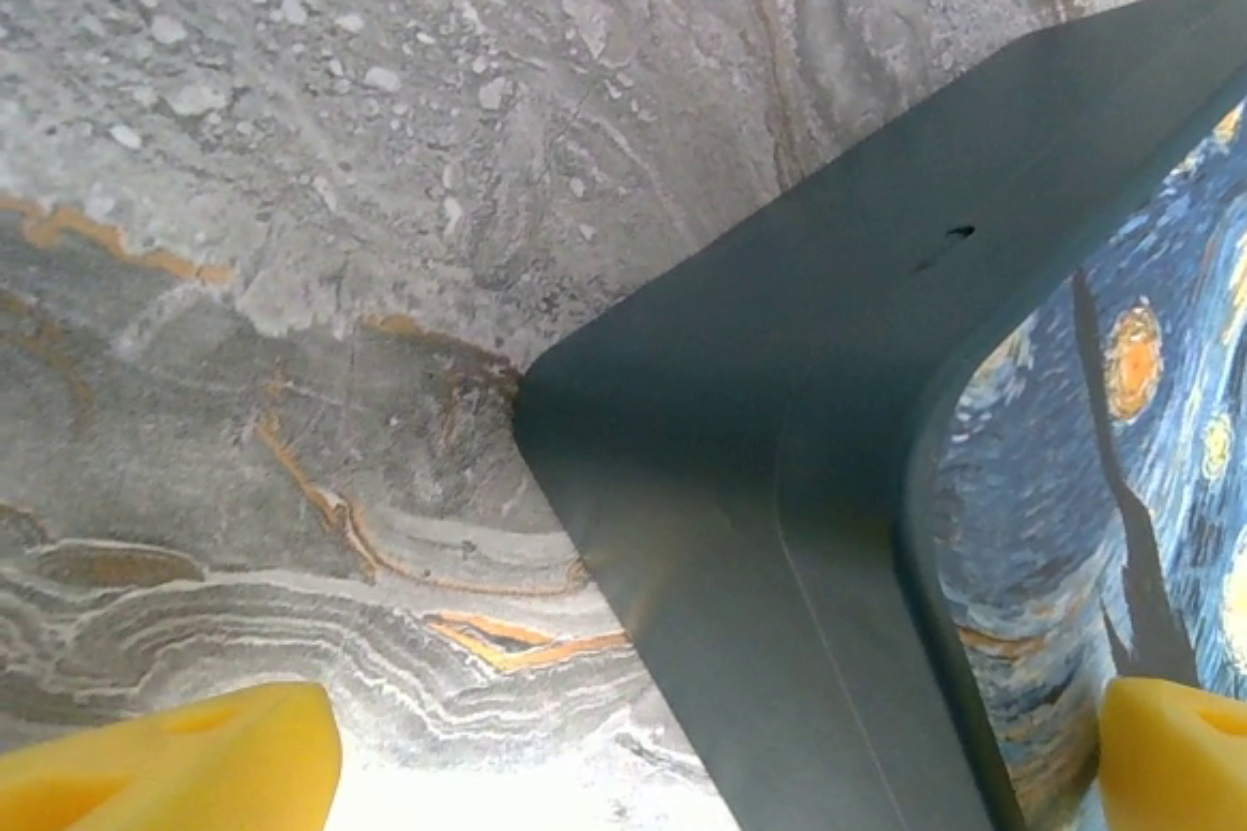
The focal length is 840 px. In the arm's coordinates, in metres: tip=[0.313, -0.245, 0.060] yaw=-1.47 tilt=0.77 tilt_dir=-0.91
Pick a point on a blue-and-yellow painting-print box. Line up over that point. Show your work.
Blue-and-yellow painting-print box: pixel (815, 545)
Going straight down, the gripper lands at: (513, 626)
Error right in the image ~ -0.004 m
Error up in the image ~ 0.024 m
Image right, in the arm's axes = (cos(yaw), sin(yaw)) = (cos(-1.47), sin(-1.47)) = (0.101, -0.995)
Image up, in the arm's axes = (-sin(yaw), cos(yaw)) = (0.995, 0.101)
Move = error right * image right + error up * image up = -0.004 * (0.101, -0.995) + 0.024 * (0.995, 0.101) = (0.023, 0.006) m
Target = tip + move = (0.313, -0.245) + (0.023, 0.006) = (0.336, -0.239) m
Distance to move = sqrt(0.023**2 + 0.006**2) = 0.024 m
Lined up before moving (within 0.02 m)? 0.024 >= 0.02, so no
